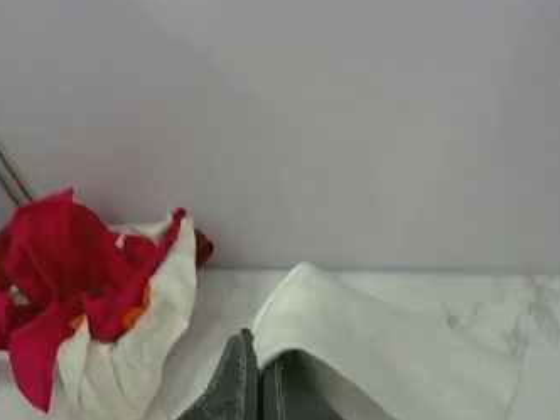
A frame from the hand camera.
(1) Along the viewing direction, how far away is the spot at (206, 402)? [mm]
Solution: About 103mm
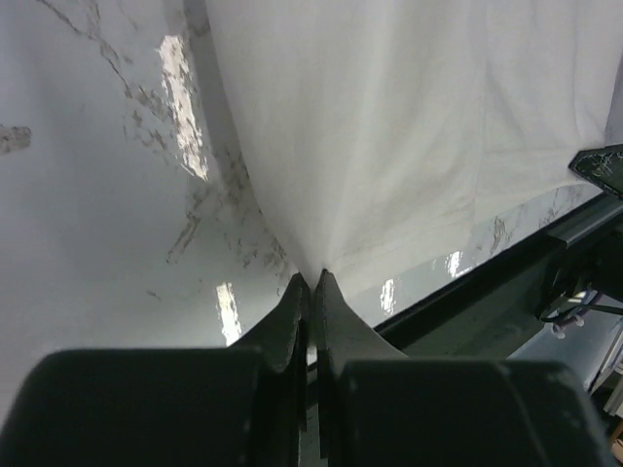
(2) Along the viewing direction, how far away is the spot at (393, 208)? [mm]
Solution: About 170mm
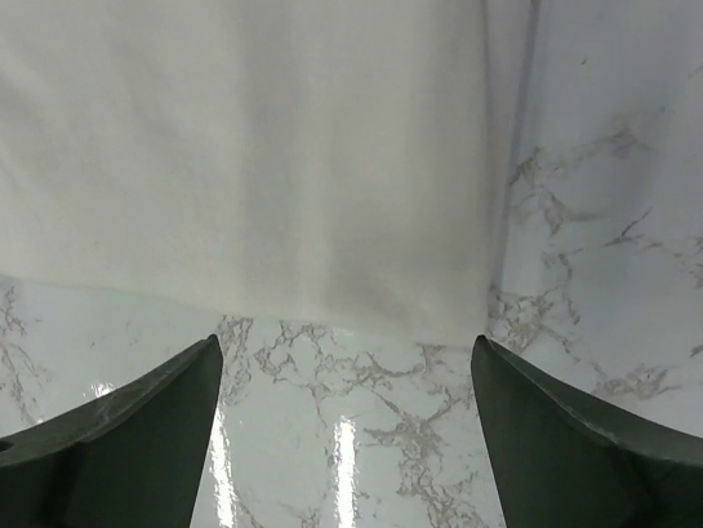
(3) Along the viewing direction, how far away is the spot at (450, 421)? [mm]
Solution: About 206mm
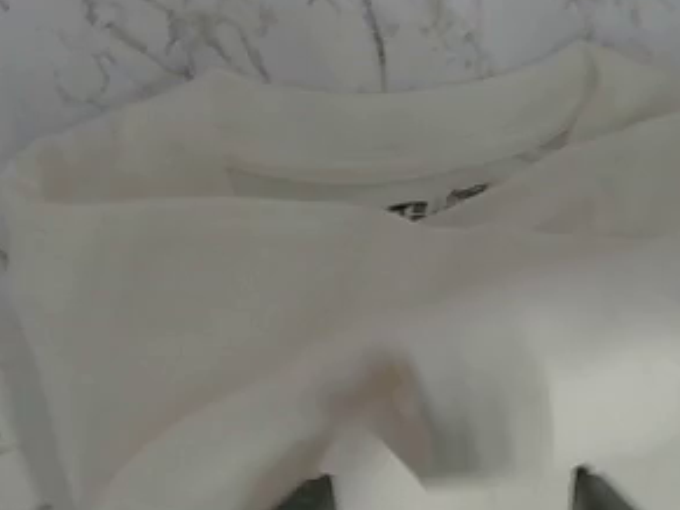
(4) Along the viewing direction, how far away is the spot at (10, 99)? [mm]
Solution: About 278mm
